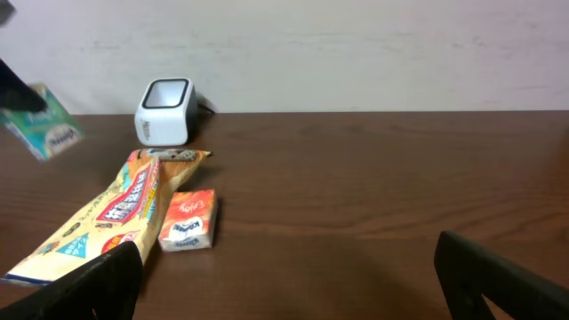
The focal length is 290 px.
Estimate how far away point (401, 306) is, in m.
0.24
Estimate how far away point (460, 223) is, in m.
0.32
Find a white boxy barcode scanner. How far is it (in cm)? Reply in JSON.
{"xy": [164, 116], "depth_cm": 47.4}
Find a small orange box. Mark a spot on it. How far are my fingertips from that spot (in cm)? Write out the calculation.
Where the fingertips would meet: pixel (281, 264), depth ≈ 9.5 cm
Small orange box: pixel (187, 234), depth ≈ 28.8 cm
Forward = object depth - fingertip depth = 28.8 - 9.5 = 19.3 cm
Right of the fingertips ≈ -9.5 cm
Down from the fingertips ≈ 4.1 cm
Total distance = √(forward² + right² + down²) = √(19.3² + (-9.5)² + 4.1²) = 21.9 cm
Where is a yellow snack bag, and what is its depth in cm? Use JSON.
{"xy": [121, 217], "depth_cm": 30.1}
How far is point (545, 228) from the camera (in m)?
0.31
